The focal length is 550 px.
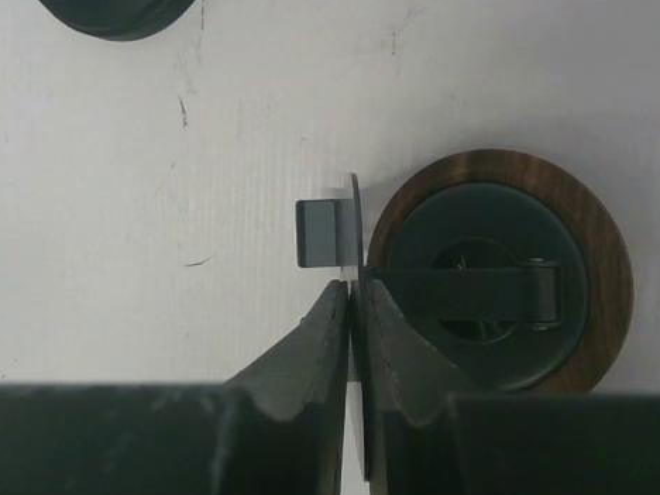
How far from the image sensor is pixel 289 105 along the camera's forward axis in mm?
224

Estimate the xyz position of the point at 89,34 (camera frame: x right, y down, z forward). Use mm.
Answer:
(-111, -99, 256)

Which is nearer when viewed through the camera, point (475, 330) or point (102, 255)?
point (475, 330)

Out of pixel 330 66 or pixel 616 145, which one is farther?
pixel 330 66

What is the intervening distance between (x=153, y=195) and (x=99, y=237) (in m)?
0.042

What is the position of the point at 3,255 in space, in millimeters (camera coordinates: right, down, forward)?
(-180, 4, 313)

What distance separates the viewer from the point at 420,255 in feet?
0.620

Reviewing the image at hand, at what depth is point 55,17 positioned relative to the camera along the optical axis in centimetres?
27.1

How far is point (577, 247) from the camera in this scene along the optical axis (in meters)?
0.165

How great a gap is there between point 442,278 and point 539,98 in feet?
0.240

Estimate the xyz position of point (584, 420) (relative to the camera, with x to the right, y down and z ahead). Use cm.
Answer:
(1.5, 1.0, 3.2)

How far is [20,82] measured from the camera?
287 millimetres

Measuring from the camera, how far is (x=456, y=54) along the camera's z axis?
193mm

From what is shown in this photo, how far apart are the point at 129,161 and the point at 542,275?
7.71 inches

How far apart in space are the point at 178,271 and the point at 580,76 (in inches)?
7.43

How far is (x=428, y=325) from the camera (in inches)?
7.21

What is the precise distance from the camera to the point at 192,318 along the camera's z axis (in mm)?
262

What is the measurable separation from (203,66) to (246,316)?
111 millimetres

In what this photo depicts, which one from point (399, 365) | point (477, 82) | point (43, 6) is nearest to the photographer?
point (399, 365)

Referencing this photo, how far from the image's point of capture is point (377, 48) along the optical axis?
8.08 inches

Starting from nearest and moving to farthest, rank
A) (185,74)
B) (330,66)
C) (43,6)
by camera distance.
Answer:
(330,66) → (185,74) → (43,6)

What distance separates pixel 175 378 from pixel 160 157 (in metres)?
0.107
